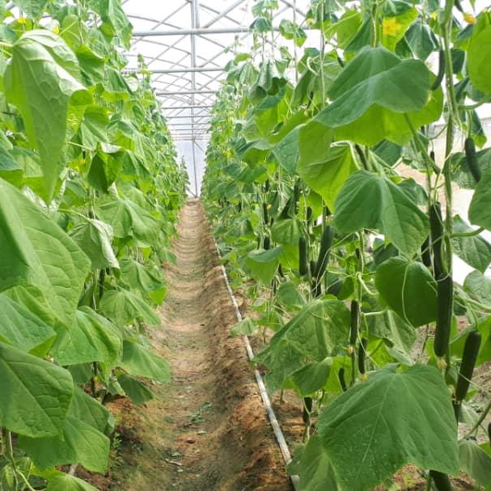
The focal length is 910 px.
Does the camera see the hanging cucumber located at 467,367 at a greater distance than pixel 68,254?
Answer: yes
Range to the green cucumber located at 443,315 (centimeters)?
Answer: approximately 142.1 cm
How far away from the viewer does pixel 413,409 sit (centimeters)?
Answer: approximately 131.3 cm
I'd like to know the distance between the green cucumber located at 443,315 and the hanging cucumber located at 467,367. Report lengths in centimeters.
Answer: approximately 10.3 cm
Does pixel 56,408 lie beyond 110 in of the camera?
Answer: no
